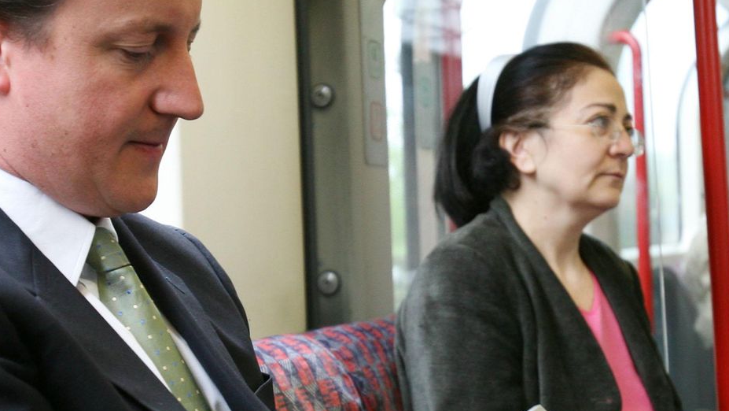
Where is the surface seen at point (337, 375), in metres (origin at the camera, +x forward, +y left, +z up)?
(2.11, 0.04, -0.29)

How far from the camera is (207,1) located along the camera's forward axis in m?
2.39

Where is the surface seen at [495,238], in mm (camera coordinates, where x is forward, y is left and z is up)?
(2330, -247, -63)

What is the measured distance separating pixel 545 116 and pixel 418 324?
57cm

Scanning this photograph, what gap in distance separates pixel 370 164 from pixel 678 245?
3.16 feet

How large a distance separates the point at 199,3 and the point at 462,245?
0.97 meters

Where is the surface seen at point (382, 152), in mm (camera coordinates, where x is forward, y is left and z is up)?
(2807, -42, 120)

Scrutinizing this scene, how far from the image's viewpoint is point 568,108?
2.49 m

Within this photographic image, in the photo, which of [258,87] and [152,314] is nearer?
[152,314]

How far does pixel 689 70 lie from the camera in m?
2.96

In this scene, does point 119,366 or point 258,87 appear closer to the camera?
point 119,366

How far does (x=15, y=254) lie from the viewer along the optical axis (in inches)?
50.0

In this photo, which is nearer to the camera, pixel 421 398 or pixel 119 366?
pixel 119 366

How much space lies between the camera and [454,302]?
7.10 feet

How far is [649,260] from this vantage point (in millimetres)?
3295

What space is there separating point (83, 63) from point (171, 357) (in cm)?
34

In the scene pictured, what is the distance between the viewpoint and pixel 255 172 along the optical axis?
2514mm

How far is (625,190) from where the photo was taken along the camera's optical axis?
319cm

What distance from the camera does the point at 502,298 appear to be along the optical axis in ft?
7.32

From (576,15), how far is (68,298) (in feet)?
6.45

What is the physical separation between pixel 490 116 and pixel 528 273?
0.40 meters

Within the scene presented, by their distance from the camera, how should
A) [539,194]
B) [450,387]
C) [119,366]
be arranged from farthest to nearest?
[539,194] > [450,387] > [119,366]

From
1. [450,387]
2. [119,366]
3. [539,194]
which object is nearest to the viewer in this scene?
[119,366]
